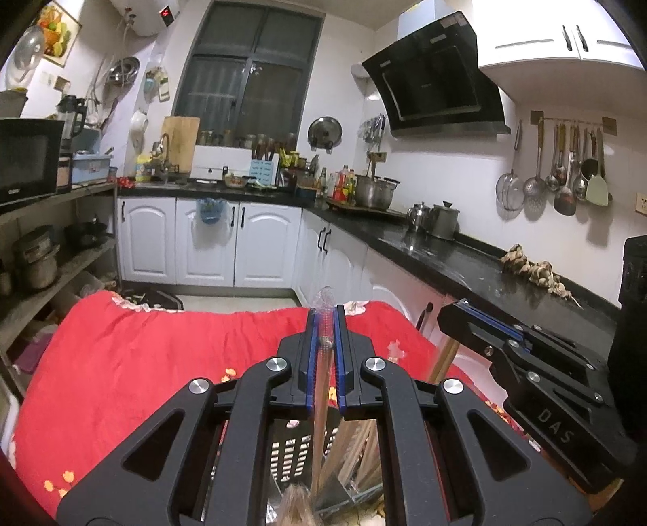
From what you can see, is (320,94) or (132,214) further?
(320,94)

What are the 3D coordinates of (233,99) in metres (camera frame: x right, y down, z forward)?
(-0.803, -1.419, 1.810)

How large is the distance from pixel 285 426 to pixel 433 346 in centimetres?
45.2

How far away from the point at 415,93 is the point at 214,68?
70.83 inches

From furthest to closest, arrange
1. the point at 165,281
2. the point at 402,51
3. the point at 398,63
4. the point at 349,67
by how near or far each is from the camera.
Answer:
1. the point at 349,67
2. the point at 165,281
3. the point at 398,63
4. the point at 402,51

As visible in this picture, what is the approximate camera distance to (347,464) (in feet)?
0.61

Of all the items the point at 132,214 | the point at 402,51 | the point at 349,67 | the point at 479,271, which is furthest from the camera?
the point at 349,67

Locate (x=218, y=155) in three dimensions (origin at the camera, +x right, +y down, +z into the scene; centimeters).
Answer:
(-85.7, -84.3, 180.8)

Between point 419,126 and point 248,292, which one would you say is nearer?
point 419,126

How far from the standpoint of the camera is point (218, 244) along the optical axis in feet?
4.97

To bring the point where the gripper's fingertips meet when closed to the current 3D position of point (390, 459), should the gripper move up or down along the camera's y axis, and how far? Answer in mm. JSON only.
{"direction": "down", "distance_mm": 16}

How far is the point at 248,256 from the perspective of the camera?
5.298 ft

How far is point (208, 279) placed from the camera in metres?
1.58

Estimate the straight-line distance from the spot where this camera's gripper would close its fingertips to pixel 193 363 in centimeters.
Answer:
34.1

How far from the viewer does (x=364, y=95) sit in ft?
6.55

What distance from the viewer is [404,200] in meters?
1.53

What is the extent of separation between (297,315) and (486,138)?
45.90 inches

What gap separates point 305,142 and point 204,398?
2.21 metres

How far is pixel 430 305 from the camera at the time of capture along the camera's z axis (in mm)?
588

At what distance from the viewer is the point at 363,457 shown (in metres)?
0.19

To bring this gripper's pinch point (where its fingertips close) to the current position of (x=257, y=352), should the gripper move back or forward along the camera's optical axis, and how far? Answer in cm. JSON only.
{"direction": "forward", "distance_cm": 28.3}

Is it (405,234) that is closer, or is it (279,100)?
(405,234)

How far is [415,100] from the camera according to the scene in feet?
3.81

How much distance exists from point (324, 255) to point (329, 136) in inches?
50.41

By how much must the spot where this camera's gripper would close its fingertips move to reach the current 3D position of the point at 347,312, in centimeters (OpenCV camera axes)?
(6.6, 10.8, 51.7)

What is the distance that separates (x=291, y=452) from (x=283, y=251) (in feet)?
5.05

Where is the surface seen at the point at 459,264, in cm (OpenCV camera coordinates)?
(39.5, 2.0, 64.6)
